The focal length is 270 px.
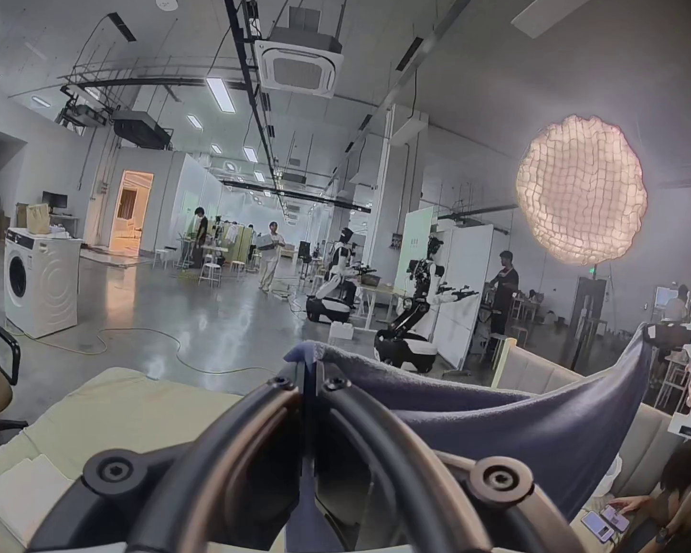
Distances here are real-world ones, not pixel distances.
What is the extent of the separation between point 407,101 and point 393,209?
2.689m

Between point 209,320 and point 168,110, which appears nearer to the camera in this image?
point 209,320

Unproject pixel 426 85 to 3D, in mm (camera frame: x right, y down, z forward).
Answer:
(1882, -4066, 4749)

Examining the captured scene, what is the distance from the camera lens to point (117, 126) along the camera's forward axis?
13.340ft

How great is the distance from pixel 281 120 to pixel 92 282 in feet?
21.893

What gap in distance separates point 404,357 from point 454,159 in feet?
20.297

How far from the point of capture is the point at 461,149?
6669 mm

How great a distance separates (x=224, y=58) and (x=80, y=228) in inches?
207.32

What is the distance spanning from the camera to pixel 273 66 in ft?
8.078

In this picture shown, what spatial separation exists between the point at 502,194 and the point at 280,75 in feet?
23.437

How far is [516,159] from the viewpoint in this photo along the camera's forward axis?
22.151ft

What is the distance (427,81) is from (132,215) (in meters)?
7.760

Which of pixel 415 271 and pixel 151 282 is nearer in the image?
pixel 415 271

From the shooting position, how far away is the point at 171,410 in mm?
782

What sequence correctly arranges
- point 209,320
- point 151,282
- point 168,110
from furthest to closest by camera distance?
point 168,110 > point 151,282 > point 209,320

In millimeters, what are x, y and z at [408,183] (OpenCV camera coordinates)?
(1579, -2245, 6260)

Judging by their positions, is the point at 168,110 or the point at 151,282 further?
the point at 168,110

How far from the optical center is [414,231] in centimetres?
441.2

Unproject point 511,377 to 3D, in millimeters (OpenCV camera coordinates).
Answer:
(899, 555, 1235)

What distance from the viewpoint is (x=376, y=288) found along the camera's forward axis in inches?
163.84

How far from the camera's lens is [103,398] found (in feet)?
2.143

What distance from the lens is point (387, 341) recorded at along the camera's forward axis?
2.893m

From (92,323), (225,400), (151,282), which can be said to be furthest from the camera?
(151,282)
